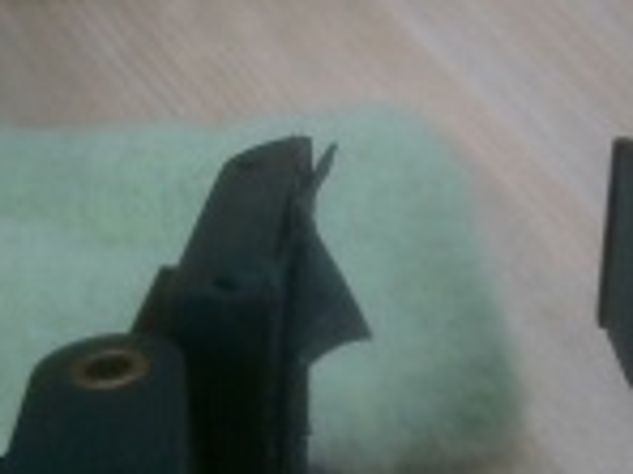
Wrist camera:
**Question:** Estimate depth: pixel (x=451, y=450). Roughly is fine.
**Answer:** About 6 in.

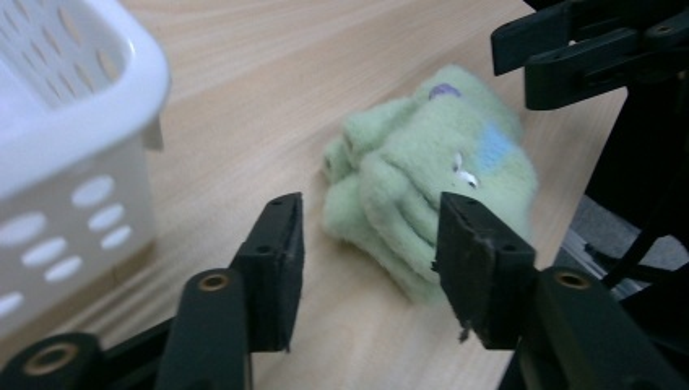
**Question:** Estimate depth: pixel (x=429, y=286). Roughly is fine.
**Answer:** About 6 in.

